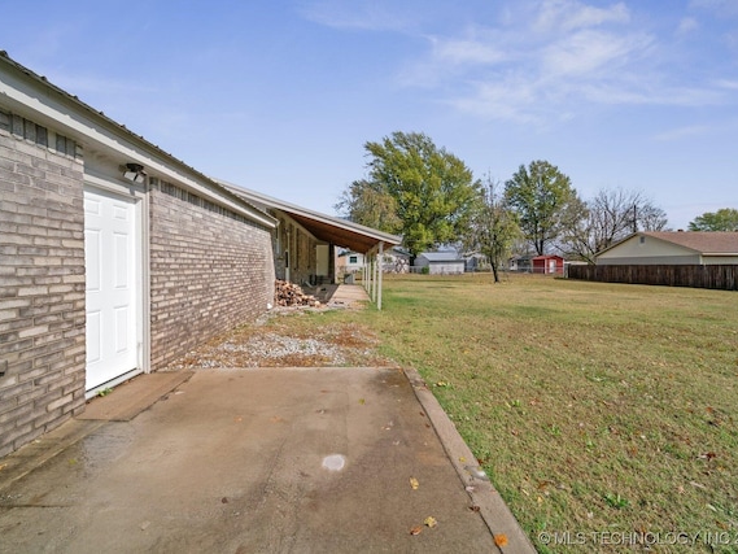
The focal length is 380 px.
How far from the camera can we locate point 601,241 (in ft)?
162

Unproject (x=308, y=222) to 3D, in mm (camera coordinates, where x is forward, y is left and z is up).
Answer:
(15005, 2420, 2140)

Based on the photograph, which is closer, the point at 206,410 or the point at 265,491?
the point at 265,491

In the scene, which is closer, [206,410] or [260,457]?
[260,457]

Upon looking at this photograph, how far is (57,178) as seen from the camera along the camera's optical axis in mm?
3170

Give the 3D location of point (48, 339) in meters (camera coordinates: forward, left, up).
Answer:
(3.04, 2.61, -0.51)

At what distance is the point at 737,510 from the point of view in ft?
8.28

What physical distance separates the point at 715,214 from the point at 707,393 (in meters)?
85.3

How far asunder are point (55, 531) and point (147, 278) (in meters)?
3.25

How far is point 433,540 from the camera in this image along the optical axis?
6.73 feet

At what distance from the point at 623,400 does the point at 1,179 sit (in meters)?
6.29

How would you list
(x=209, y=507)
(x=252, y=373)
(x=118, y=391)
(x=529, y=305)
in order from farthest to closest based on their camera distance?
(x=529, y=305) > (x=252, y=373) > (x=118, y=391) > (x=209, y=507)

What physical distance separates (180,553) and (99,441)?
1646 millimetres

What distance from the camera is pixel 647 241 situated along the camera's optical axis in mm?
37383

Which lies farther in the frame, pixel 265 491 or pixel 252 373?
pixel 252 373

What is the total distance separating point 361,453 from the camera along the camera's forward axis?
2.97m

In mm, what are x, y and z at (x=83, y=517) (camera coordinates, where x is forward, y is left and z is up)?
(2102, 1606, -1349)

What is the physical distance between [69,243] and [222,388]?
2.14m

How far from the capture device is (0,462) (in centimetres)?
256

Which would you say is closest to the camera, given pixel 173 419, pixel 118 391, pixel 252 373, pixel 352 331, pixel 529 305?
pixel 173 419

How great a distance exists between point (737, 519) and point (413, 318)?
28.6 feet

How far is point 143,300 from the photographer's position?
4694mm

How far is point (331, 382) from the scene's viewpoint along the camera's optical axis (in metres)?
4.74
